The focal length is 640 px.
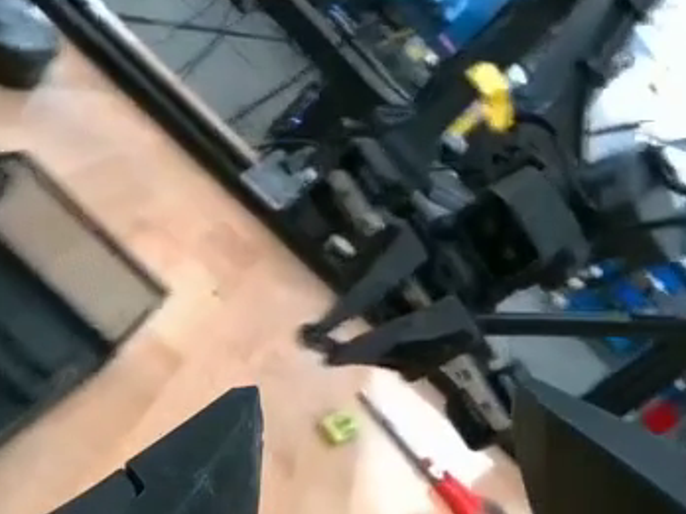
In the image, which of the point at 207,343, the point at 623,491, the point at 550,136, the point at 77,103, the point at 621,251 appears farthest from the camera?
the point at 77,103

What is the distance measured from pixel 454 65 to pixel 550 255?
0.33 meters

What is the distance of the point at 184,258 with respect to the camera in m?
0.47

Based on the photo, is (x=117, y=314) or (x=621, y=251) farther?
(x=621, y=251)

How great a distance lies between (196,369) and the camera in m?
0.38

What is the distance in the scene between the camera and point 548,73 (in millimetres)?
471

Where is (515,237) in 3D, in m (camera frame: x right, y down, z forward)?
(0.087, -0.010, 0.329)

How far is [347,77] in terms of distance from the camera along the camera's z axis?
1120mm

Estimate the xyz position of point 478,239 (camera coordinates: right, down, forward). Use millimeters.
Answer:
(73, -9, 349)

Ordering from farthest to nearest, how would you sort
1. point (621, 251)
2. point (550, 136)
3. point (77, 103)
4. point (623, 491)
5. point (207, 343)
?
point (77, 103) → point (550, 136) → point (207, 343) → point (621, 251) → point (623, 491)

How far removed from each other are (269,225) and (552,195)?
36.0cm

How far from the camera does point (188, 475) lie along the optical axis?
2.76 inches

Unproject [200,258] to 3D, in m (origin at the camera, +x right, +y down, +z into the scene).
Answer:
(-0.110, 0.002, 0.487)

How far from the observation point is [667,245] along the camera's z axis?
359 millimetres

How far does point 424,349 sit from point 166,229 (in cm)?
24.5

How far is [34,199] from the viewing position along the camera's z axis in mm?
312

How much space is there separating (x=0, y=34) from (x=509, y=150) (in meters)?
0.36

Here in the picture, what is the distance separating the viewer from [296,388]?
1.481 feet

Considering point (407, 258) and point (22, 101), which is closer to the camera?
point (407, 258)

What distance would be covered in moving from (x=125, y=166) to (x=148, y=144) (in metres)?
0.07

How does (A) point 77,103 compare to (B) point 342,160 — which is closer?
(B) point 342,160

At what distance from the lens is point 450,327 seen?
1.064 ft

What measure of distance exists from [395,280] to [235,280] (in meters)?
0.21
